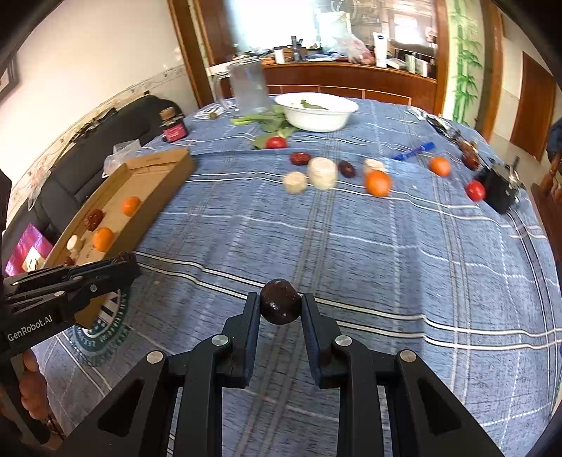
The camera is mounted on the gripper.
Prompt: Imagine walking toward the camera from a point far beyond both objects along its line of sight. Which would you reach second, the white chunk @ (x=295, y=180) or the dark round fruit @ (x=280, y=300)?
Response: The dark round fruit

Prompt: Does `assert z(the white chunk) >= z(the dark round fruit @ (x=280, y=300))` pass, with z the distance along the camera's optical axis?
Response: Yes

